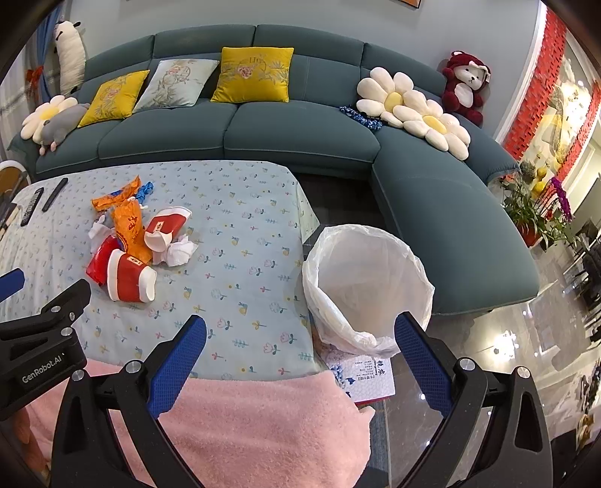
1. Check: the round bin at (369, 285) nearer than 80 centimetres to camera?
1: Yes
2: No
1
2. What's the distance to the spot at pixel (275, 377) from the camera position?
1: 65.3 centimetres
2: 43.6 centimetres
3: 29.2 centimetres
3
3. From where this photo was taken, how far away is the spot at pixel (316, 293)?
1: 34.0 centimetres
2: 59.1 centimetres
1
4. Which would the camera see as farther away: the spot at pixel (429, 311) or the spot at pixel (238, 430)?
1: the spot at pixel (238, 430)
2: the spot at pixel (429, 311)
2
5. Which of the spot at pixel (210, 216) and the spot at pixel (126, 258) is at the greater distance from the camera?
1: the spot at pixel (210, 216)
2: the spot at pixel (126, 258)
1
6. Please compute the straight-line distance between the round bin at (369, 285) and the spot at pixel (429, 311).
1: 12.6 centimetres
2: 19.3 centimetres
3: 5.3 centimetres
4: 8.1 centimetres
2
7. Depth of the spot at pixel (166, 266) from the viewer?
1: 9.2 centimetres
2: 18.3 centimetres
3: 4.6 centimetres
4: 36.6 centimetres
4
